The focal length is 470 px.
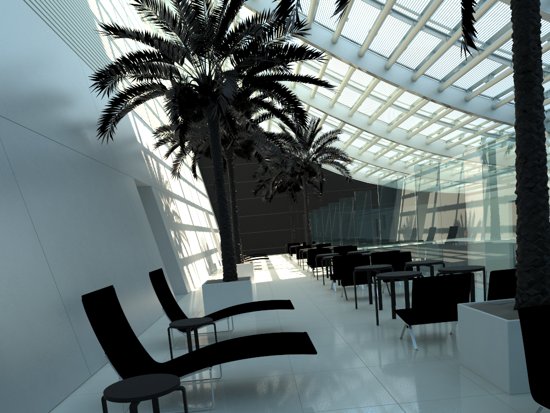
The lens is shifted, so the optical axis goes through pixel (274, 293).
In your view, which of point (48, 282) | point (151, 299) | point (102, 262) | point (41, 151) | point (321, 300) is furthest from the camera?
point (321, 300)

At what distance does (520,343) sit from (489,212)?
328 centimetres

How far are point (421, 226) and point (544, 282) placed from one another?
5.31 meters

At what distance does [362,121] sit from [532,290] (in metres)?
18.8

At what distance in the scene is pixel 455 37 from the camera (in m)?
12.0

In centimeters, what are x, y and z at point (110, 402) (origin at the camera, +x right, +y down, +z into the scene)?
(-166, 110, 474)

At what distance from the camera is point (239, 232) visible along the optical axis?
15.7 m

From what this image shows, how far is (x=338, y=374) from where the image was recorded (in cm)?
498

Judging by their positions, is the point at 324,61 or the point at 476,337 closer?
the point at 476,337

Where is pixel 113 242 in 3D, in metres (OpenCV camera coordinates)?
(-2.88, -0.92, 8.35)

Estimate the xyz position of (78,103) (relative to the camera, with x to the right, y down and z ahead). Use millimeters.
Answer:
(-3737, -3607, 8891)

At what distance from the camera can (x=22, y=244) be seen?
5120 millimetres

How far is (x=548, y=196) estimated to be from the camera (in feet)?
14.1

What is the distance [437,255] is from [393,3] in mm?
6820

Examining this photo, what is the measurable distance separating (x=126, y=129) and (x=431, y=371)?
10.9 metres

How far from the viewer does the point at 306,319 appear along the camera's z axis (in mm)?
8218

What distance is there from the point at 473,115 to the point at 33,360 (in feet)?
52.1

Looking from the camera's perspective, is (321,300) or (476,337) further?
(321,300)

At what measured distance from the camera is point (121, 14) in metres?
18.7

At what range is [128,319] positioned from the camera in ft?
25.6

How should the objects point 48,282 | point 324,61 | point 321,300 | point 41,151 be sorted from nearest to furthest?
point 48,282 → point 41,151 → point 321,300 → point 324,61

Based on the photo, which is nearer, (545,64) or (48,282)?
(48,282)

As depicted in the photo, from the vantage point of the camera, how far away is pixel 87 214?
7481mm
